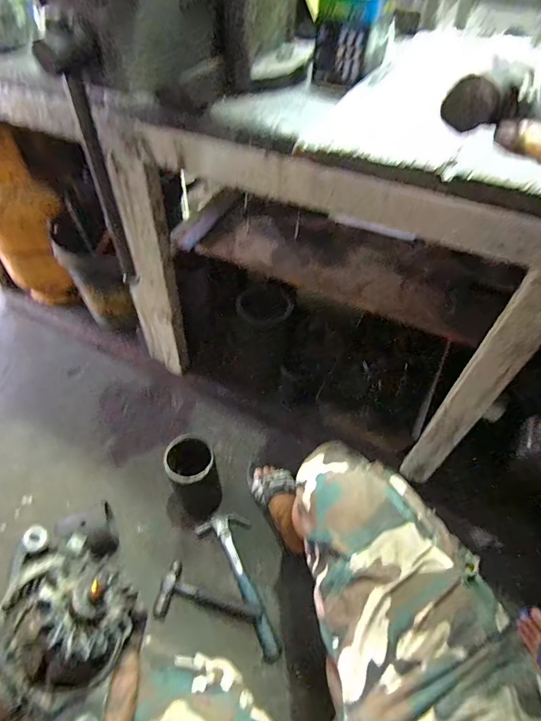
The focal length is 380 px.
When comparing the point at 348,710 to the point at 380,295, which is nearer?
the point at 348,710

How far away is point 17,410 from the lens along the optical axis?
1.186 meters

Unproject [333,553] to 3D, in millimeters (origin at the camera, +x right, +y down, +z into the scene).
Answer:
(82, 251, 493)

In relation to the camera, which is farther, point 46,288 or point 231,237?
point 46,288

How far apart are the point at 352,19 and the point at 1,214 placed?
108.6 centimetres

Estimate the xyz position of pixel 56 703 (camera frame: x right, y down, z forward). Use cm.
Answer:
(-17.7, 28.4, 30.9)

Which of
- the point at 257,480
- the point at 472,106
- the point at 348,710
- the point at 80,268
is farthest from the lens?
the point at 80,268

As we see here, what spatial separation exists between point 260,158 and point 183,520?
2.818 ft

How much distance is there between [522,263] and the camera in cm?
54.0

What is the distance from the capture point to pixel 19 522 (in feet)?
3.242

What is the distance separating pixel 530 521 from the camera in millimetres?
958

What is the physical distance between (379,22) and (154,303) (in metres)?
0.737

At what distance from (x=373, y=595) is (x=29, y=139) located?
4.257 ft

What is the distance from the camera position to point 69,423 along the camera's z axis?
1.162 m

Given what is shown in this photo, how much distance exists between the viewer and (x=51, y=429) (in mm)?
1159

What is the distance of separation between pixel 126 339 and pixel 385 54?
3.351 ft

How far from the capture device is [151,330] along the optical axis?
1.121 meters

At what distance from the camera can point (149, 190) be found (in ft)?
2.548

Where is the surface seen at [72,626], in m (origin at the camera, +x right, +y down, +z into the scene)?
(-0.169, 0.227, 0.321)

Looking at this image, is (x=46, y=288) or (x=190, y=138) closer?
(x=190, y=138)

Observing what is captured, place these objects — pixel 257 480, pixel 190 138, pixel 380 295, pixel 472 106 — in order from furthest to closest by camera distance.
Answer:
pixel 257 480, pixel 380 295, pixel 190 138, pixel 472 106

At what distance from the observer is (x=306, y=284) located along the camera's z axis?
37.61 inches

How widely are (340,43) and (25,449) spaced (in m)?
1.234
